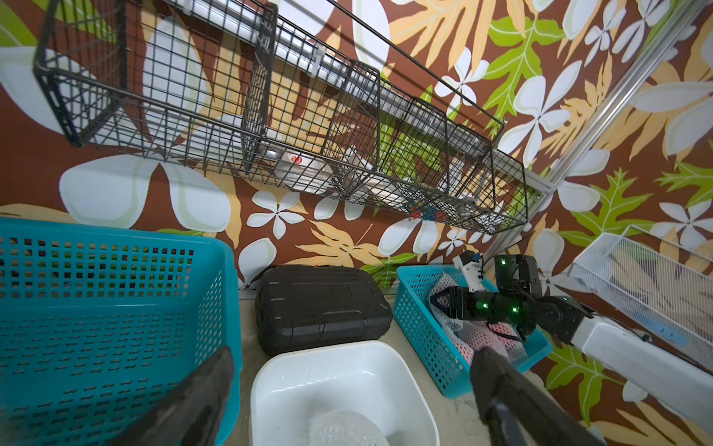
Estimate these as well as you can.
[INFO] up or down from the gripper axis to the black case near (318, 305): down
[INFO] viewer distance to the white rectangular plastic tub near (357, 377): 42 cm
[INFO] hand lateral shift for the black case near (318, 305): 6 cm to the left
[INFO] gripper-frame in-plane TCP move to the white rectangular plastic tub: 1 cm to the right; 32 cm down
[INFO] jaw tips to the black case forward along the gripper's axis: 25 cm
